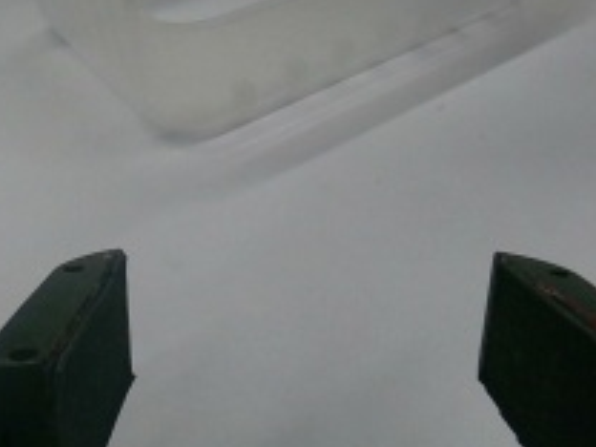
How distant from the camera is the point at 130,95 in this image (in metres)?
0.238

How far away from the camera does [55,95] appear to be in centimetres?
25.4

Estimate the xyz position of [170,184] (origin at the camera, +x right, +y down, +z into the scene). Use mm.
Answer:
(-46, -14, 221)

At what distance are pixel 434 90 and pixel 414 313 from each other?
0.119 metres

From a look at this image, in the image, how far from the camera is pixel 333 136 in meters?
0.245

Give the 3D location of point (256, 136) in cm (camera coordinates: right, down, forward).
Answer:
(-1.7, -3.4, 24.2)

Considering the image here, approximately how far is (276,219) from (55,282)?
0.416 ft

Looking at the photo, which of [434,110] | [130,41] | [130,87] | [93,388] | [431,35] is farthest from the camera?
[431,35]

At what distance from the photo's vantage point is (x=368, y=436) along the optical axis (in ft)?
0.520

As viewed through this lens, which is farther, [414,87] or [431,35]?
[431,35]

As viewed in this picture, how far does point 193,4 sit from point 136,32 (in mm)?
118

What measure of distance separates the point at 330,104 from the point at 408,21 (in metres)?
0.051

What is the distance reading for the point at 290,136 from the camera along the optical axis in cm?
24.4

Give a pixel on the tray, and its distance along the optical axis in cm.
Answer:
[270,4], 21.2 cm

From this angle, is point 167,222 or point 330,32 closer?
point 167,222

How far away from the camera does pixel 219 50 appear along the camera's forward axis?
0.210 meters

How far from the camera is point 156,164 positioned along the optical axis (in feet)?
0.747

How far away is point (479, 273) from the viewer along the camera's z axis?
201 mm
